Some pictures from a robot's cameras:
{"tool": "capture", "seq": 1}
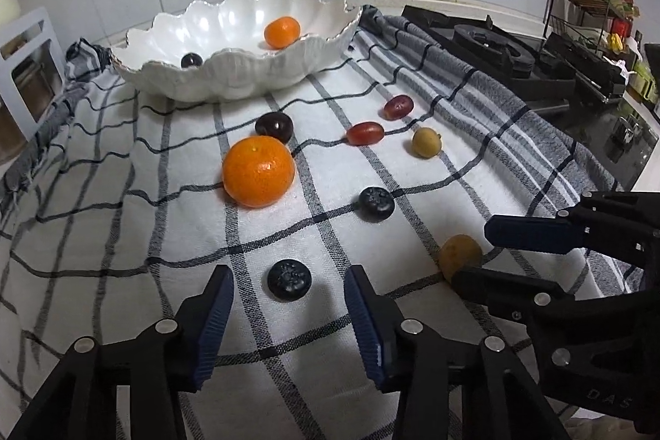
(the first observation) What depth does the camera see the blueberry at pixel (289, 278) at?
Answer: 14.2cm
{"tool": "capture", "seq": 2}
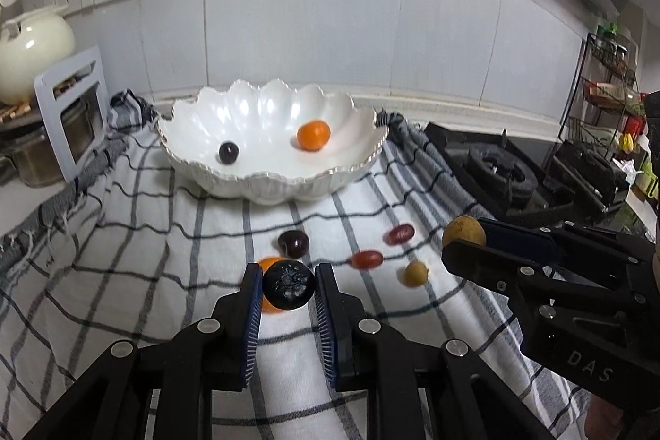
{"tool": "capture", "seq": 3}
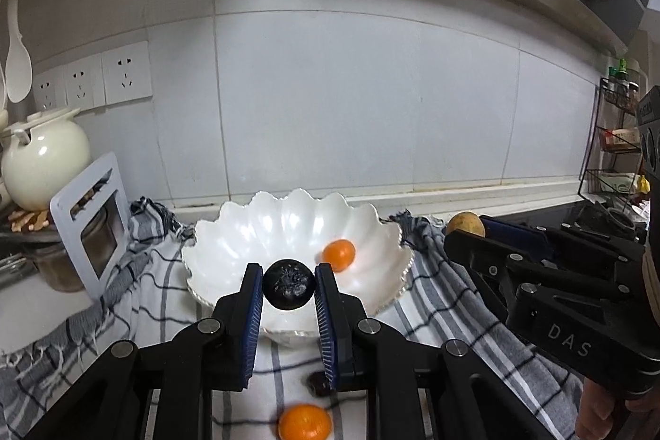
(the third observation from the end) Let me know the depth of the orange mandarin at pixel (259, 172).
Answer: 16.5cm
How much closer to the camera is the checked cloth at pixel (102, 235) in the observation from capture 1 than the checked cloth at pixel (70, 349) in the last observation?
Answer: 7.1cm
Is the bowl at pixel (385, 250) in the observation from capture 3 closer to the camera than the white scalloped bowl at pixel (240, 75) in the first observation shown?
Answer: no
